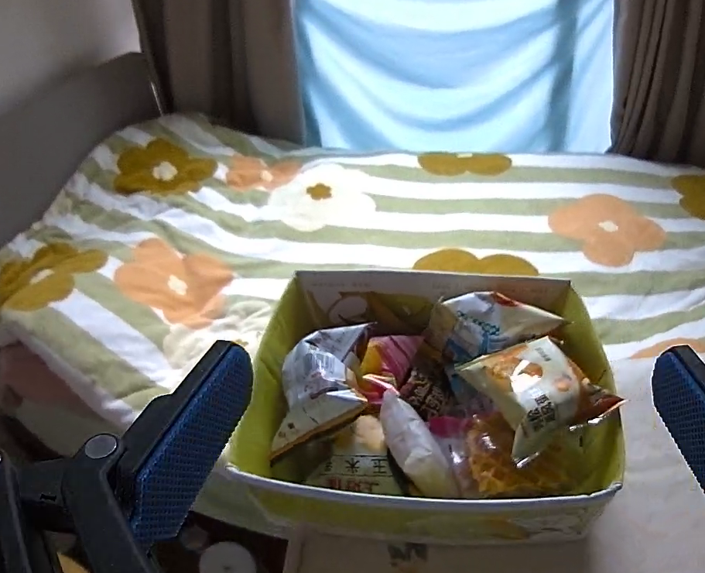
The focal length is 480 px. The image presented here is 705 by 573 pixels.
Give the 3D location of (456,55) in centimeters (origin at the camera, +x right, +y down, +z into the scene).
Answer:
(32.8, -76.3, 142.3)

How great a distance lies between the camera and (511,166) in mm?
1250

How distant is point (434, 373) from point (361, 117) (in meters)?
1.323

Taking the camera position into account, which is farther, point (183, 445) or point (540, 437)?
point (540, 437)

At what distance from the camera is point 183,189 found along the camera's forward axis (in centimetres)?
122.3

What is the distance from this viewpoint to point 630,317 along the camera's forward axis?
814 mm

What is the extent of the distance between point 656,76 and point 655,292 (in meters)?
0.764

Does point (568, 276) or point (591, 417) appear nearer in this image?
point (591, 417)

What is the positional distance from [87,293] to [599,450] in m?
0.857

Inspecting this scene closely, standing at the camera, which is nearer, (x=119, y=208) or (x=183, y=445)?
(x=183, y=445)

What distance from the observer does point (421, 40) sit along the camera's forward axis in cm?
141.8

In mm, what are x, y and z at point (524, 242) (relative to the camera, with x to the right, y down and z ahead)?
(384, -95, 1021)

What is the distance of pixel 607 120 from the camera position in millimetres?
1439

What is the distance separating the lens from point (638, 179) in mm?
1151

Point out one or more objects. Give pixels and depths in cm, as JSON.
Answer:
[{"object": "bed", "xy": [454, 217], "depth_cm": 112.2}, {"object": "green cardboard box", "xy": [434, 515], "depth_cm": 32.8}, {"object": "blue-and-white packet", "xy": [493, 330], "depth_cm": 45.1}, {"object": "silver packet", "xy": [319, 380], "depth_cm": 37.9}, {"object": "orange-and-white cake packet", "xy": [535, 396], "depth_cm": 34.6}]

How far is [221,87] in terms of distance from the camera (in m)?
1.568

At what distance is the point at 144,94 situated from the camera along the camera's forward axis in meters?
1.448

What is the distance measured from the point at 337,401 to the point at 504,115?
1.433m
